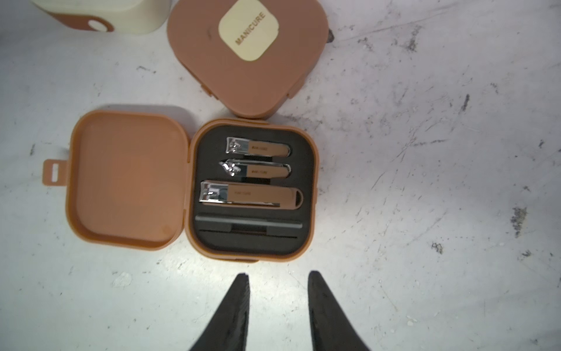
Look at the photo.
Depth estimate for the spot at pixel (159, 162), please.
0.17 m
What's the camera depth reading for the spot at pixel (502, 86)?
0.19 m
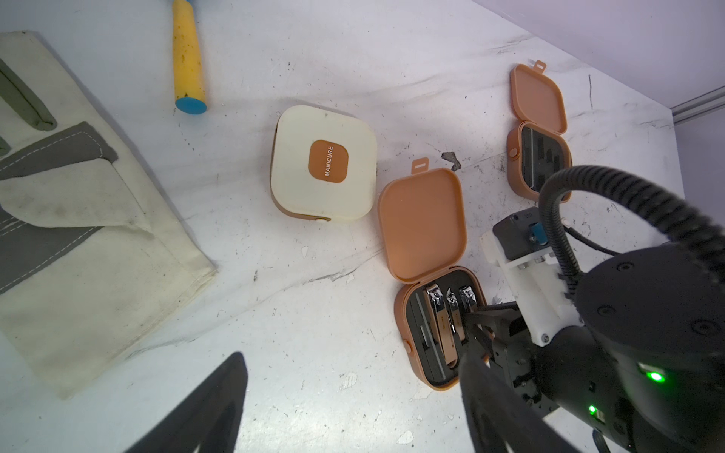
Depth estimate for the spot at pixel (453, 69), please.
0.38 m
What's the camera depth reading for the spot at pixel (241, 432)?
0.22 m
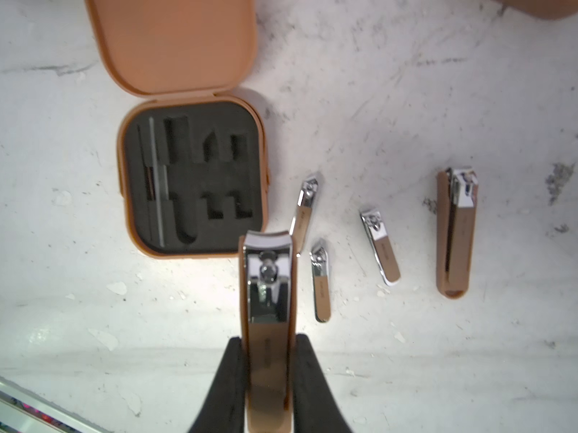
Depth estimate for the spot at pixel (227, 281), please.
0.20 m
What's the camera depth reading for the spot at pixel (358, 33)?
0.18 m
